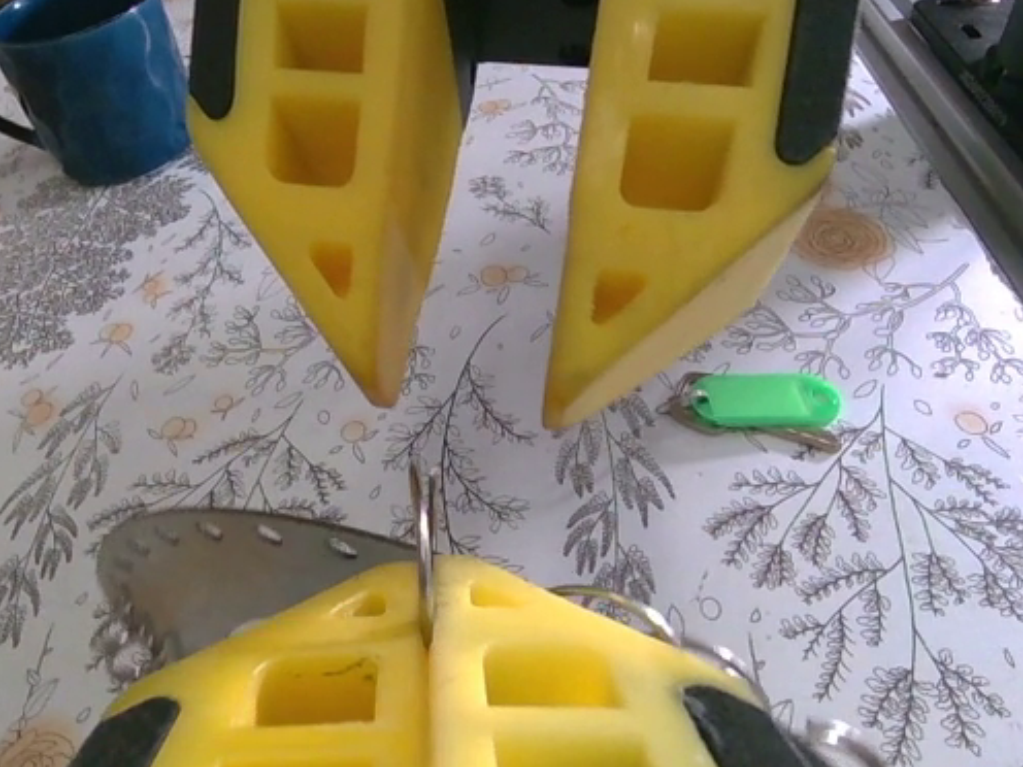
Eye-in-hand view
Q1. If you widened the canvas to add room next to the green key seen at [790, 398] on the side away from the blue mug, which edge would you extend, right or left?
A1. right

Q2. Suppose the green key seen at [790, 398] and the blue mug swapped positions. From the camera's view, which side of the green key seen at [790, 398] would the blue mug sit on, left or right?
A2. right

